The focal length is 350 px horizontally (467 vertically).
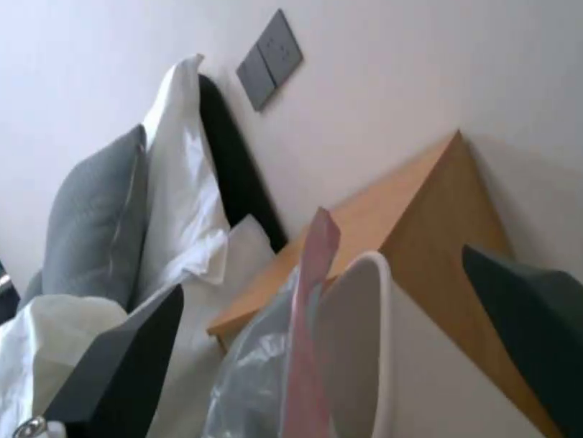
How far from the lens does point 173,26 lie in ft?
2.975

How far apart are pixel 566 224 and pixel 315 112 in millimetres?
462

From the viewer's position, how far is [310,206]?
82.7 centimetres

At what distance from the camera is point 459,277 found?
1.457 feet

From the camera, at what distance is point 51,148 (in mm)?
1755

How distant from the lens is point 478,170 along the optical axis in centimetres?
57.0

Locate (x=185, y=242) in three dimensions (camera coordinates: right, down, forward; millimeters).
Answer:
(-235, 38, 777)

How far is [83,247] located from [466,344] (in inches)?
27.11

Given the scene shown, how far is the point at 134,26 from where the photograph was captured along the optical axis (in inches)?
39.61

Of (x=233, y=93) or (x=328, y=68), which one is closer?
(x=328, y=68)

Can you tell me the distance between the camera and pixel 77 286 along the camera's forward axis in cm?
68.2

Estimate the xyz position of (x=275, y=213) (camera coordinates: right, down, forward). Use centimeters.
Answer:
(-4.0, -1.0, 90.3)

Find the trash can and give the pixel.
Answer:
[364,349]

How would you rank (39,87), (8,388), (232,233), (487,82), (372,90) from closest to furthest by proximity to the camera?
1. (8,388)
2. (487,82)
3. (372,90)
4. (232,233)
5. (39,87)

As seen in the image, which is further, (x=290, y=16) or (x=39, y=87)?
(x=39, y=87)

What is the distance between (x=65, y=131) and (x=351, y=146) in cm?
142.9

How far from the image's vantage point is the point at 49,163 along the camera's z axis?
6.068ft

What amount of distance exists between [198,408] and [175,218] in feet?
1.045
